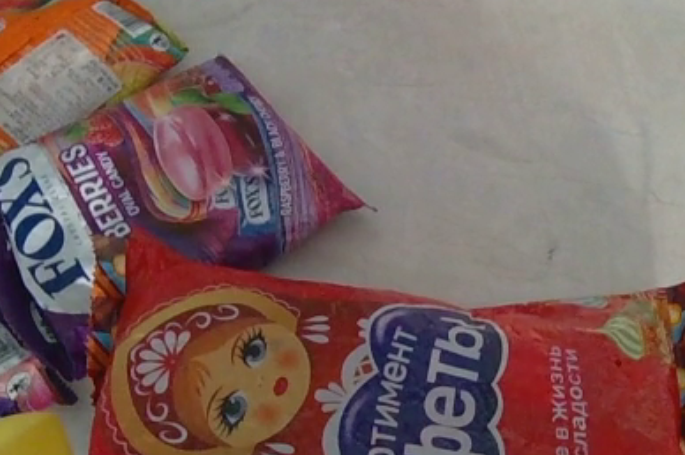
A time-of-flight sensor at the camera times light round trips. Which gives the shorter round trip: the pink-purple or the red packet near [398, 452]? the red packet
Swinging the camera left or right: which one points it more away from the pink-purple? right
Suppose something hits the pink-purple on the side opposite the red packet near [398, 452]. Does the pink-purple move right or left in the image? right
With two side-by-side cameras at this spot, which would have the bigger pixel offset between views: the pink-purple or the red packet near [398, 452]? the red packet
